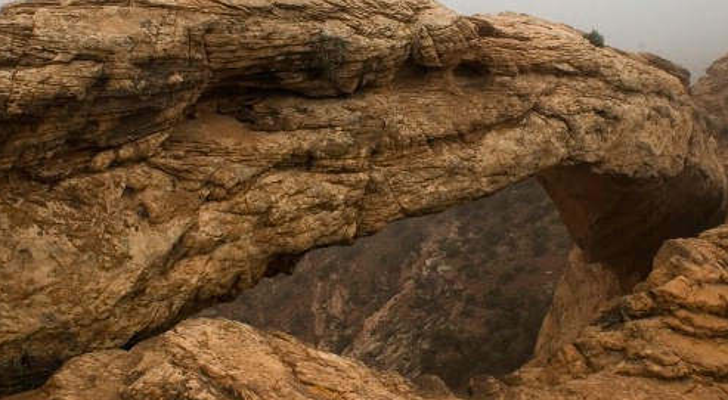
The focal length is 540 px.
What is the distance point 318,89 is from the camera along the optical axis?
1595cm

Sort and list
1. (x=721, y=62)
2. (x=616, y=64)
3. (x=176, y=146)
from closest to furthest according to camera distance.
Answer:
(x=176, y=146) < (x=616, y=64) < (x=721, y=62)

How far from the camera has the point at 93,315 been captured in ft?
40.1

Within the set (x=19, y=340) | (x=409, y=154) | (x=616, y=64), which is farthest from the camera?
(x=616, y=64)

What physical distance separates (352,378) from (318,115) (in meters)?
7.69

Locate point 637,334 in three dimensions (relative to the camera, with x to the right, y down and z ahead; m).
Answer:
(7.95, 3.91, 14.98)

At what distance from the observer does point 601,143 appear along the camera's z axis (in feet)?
65.4

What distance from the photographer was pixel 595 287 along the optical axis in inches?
1117

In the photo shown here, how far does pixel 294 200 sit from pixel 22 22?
6.83 metres

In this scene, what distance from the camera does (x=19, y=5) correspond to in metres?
13.3

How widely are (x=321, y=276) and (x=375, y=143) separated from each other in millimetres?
39683

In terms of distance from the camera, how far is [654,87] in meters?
22.5

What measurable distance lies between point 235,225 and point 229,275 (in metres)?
1.29

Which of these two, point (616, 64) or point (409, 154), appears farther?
point (616, 64)

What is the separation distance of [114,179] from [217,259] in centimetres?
293

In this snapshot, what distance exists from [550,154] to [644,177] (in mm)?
5369

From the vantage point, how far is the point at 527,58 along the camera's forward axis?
2013 cm

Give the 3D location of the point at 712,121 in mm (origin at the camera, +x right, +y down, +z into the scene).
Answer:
(23623, -5336, 34889)

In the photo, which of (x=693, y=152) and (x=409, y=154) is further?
(x=693, y=152)

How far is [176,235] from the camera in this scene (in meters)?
13.2

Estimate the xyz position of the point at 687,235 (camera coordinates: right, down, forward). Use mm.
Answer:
(16411, 1783, 26044)

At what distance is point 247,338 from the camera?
11354mm

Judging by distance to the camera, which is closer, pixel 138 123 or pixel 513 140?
pixel 138 123
